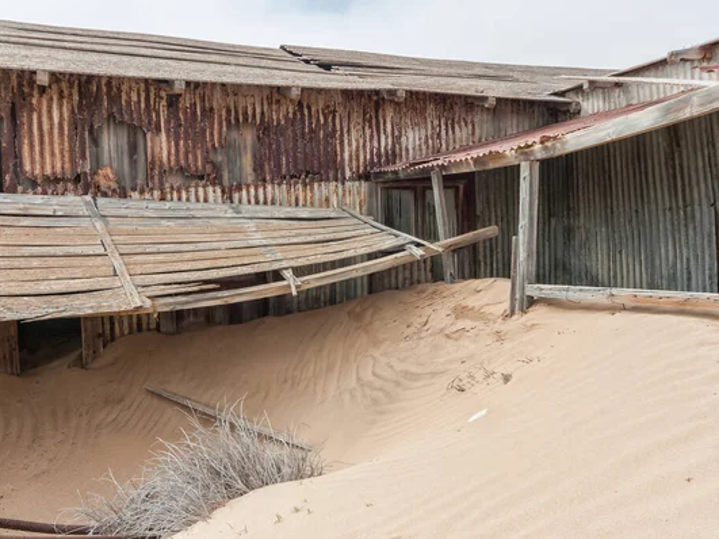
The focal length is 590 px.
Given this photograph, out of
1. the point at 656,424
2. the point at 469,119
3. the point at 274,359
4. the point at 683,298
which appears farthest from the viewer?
the point at 469,119

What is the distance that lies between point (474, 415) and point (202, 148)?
6.13 m

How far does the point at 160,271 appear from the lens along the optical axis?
6241 millimetres

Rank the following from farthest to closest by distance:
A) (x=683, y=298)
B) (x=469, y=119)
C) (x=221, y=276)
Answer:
1. (x=469, y=119)
2. (x=221, y=276)
3. (x=683, y=298)

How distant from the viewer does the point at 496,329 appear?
636cm

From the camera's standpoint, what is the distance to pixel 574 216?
8974mm

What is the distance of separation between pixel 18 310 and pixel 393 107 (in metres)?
6.99

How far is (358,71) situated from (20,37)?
5.84 meters

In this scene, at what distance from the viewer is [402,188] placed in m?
10.2

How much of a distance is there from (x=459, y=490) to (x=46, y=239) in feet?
17.7

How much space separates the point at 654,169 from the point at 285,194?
17.4ft

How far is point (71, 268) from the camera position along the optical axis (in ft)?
19.5

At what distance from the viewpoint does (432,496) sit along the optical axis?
307cm

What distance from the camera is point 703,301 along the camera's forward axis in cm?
486

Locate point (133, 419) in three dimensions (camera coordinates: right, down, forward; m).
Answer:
(-2.77, 1.83, 7.25)

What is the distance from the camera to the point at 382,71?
11800mm

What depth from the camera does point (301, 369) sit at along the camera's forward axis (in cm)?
762

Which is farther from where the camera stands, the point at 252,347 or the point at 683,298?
the point at 252,347

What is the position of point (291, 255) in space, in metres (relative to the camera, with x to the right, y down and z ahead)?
(-0.82, -0.17, 7.14)

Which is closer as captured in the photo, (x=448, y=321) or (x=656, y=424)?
(x=656, y=424)

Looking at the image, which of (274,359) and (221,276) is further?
(274,359)

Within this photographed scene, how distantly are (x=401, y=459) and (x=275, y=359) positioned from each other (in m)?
4.17

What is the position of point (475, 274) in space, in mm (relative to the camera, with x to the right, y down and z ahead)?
(2109, 85, 10650)
